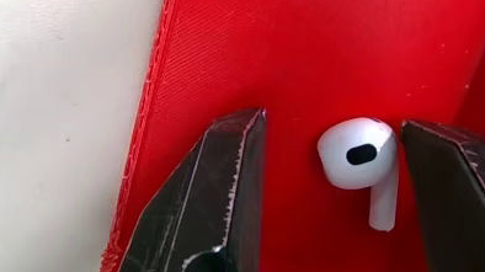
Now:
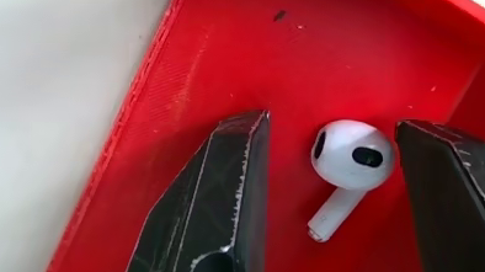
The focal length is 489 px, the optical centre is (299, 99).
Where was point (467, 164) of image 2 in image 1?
on the gripper
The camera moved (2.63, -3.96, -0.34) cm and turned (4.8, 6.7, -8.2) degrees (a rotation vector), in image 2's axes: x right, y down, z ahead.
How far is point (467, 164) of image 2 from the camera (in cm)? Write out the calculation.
Match in image 1: it moves with the camera, so can't triangulate
Depth by eye ≈ 7.4 cm
